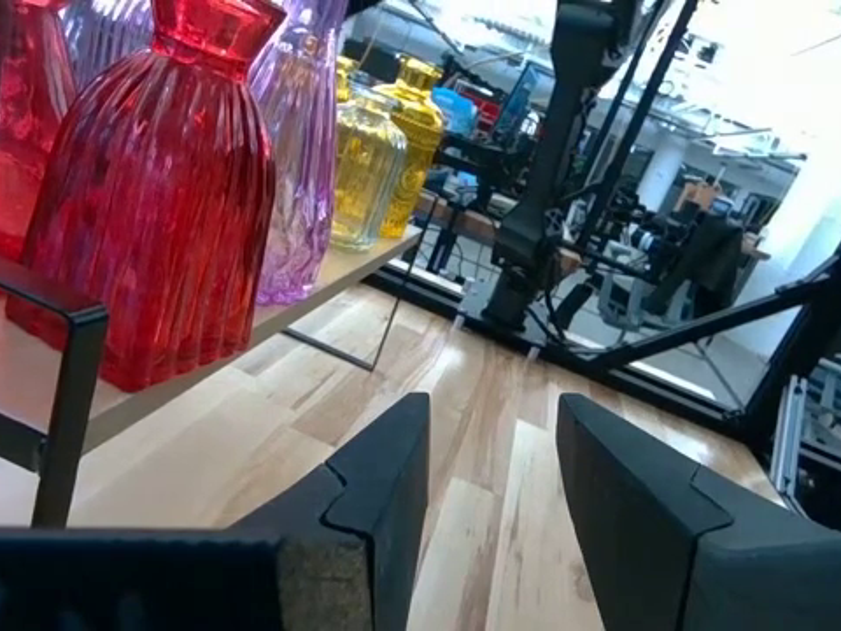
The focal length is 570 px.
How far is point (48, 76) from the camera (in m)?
0.170
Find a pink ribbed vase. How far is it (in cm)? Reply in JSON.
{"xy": [293, 72], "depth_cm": 22.3}
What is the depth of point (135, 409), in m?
0.161
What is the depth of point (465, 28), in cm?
409.3
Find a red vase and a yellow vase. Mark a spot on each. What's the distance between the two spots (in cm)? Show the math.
Red vase: pixel (149, 226), depth ~ 15.3 cm
Yellow vase: pixel (417, 116), depth ~ 38.9 cm
Difference in the image plane ~ 12.9 cm
Depth difference = 38.9 - 15.3 = 23.6 cm
Distance = sqrt(difference in the image plane**2 + depth difference**2) = sqrt(12.9**2 + 23.6**2) = 26.9 cm
